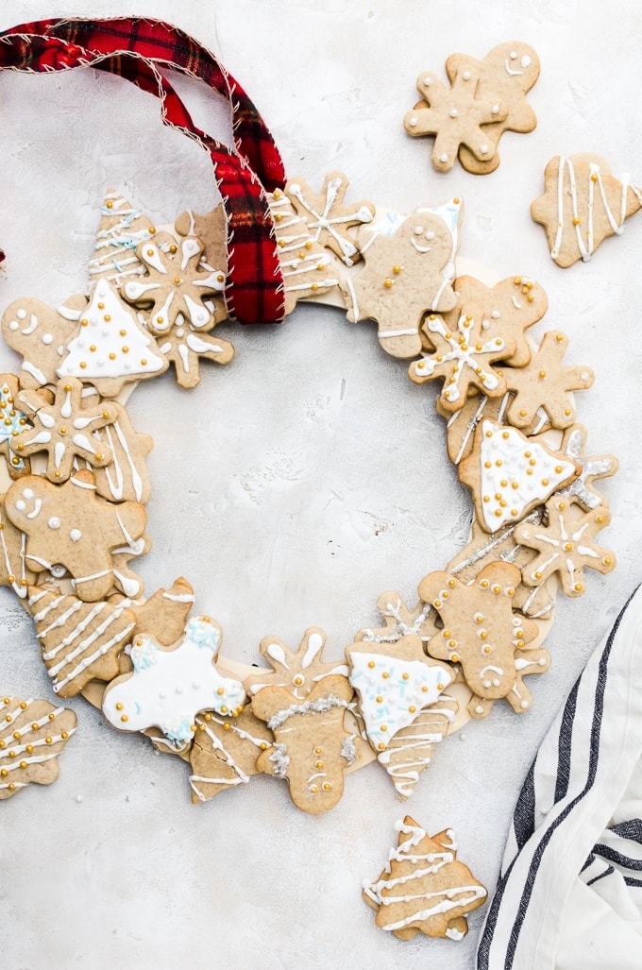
* **lens-to-white frosted tree cookie at [424, 887] distance:** 757 mm
* **width of the white frosted tree cookie at [424, 887] in scene:** 63 mm
